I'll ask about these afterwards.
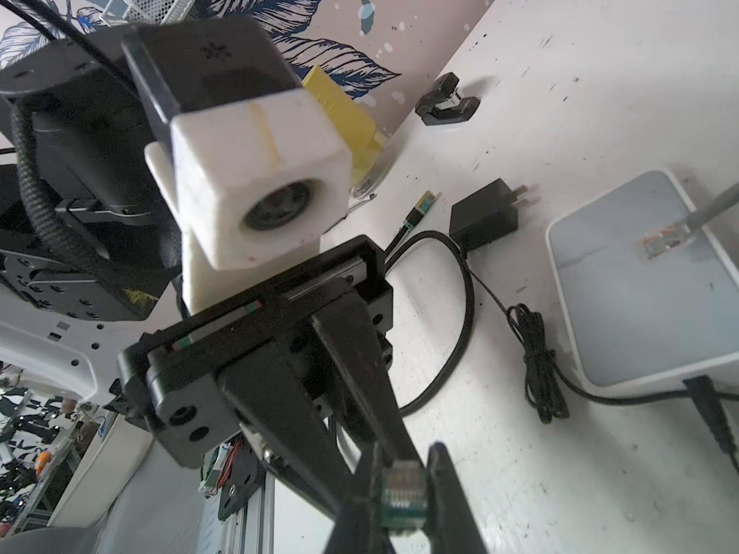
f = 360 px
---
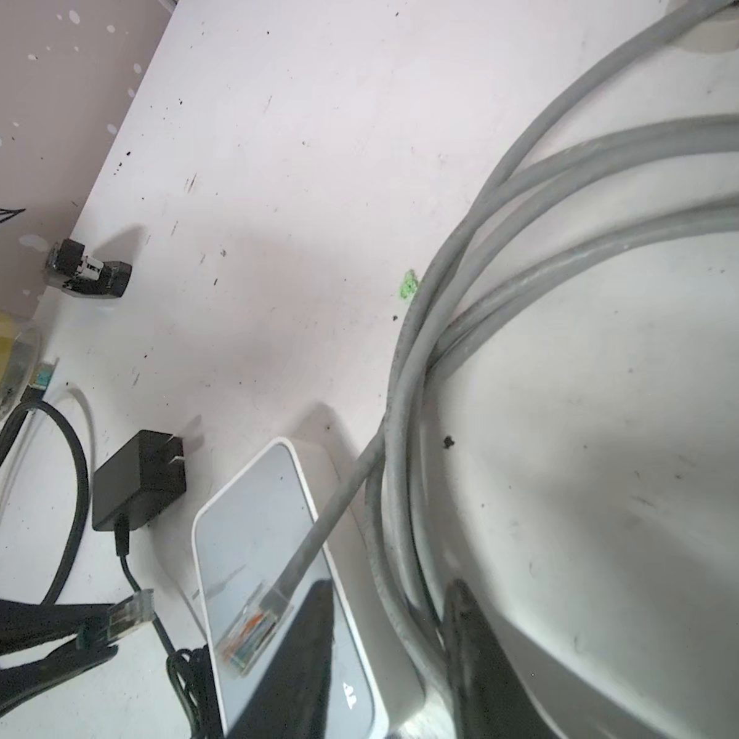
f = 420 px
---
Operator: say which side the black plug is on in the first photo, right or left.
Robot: right
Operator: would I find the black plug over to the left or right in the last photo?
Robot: left
